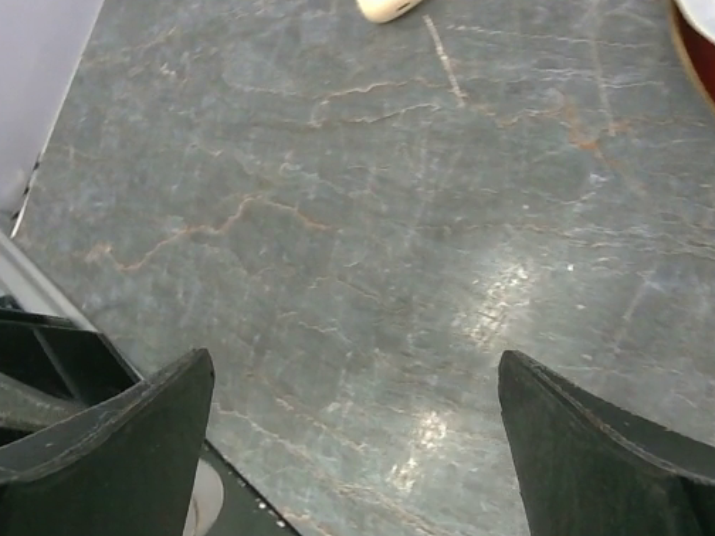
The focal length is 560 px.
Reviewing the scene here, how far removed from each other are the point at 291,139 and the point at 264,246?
79 millimetres

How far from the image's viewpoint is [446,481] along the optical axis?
1.034ft

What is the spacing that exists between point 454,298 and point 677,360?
119mm

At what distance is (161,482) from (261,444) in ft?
0.940

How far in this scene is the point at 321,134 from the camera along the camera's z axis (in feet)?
1.275

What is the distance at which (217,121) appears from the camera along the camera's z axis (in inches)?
17.38

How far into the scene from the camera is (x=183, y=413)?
0.409ft

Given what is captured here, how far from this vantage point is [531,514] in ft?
0.393

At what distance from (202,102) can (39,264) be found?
247 millimetres

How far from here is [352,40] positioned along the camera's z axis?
0.384 meters

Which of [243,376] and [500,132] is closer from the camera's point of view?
[500,132]

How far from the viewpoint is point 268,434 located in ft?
1.253

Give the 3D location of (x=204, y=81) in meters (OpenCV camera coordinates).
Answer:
(-0.124, -0.151, 0.454)

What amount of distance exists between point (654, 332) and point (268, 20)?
34.4 cm

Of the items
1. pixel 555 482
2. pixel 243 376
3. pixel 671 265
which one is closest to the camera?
pixel 555 482

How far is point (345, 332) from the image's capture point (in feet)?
1.182

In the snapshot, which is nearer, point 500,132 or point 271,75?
point 500,132

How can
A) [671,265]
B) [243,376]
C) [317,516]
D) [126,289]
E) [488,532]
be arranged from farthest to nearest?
[126,289], [243,376], [317,516], [488,532], [671,265]

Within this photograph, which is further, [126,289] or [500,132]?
[126,289]

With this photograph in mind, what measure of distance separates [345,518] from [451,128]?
0.827ft

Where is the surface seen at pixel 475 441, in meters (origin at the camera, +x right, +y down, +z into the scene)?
(0.067, 0.098, 0.309)

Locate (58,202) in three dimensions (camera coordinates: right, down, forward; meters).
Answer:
(-0.291, -0.064, 0.541)

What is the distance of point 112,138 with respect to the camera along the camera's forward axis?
0.508m
